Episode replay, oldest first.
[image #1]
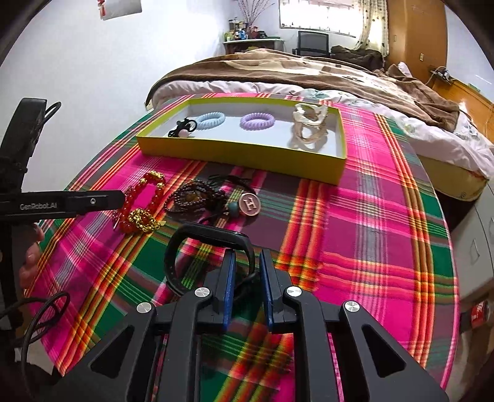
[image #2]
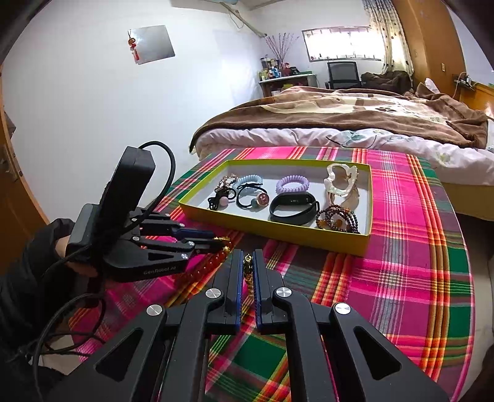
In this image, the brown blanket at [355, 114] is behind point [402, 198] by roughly 50.0 cm.
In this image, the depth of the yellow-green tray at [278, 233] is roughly 21.5 cm.
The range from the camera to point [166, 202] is 39.0 cm.
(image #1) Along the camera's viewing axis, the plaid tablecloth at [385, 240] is 13.4 cm out.
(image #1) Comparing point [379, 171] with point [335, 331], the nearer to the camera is point [335, 331].
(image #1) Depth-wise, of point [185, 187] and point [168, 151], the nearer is point [185, 187].
